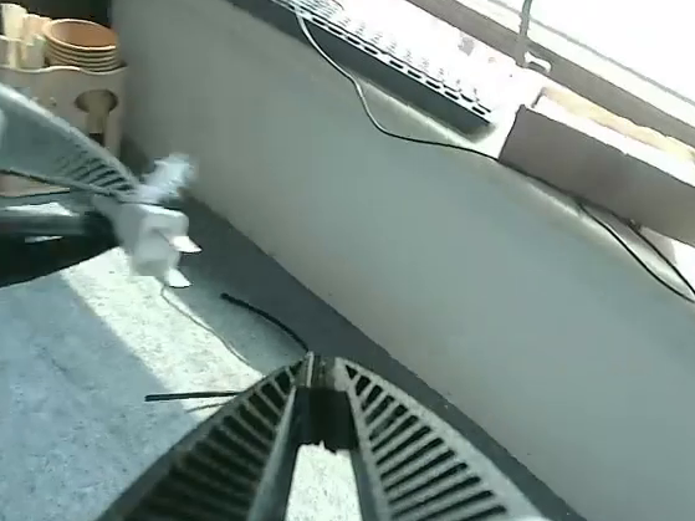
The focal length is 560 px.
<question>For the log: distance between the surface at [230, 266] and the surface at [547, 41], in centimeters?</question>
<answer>They're about 50.4 centimeters apart.</answer>
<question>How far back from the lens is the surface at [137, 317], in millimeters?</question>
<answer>553 millimeters from the camera.</answer>
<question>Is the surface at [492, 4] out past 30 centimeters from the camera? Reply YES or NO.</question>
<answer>YES.</answer>
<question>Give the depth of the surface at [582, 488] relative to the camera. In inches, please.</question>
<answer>The depth is 21.5 inches.</answer>
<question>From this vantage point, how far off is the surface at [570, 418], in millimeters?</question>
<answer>Roughly 532 millimeters.</answer>
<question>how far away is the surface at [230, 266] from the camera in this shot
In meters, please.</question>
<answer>0.654 meters or so.</answer>
